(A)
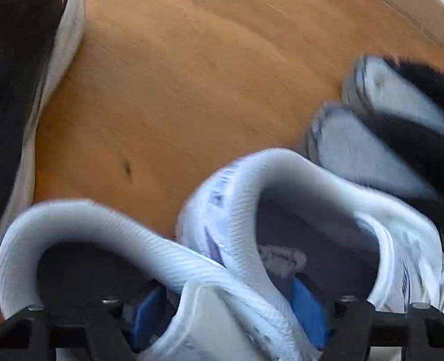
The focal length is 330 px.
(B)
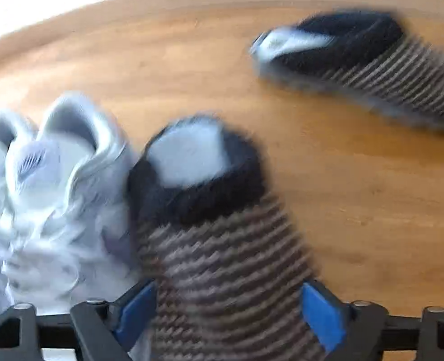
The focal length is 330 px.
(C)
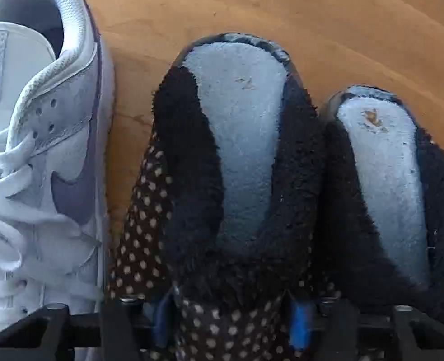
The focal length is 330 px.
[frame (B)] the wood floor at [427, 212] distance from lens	25.0 centimeters.
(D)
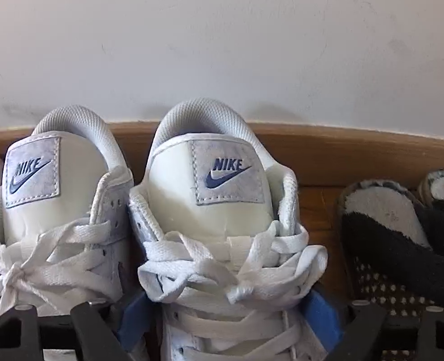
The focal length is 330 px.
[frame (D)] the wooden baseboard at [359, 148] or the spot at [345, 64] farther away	The wooden baseboard at [359, 148].
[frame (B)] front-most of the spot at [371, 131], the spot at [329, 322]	The spot at [329, 322].
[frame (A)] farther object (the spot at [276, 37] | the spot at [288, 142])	The spot at [276, 37].
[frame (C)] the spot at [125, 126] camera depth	21.9 centimeters.
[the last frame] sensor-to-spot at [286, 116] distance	22.2 centimeters.
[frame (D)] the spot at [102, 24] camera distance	17.9 centimeters.
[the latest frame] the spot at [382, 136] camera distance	22.3 centimeters.
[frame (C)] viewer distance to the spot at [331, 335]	7.1 centimeters.
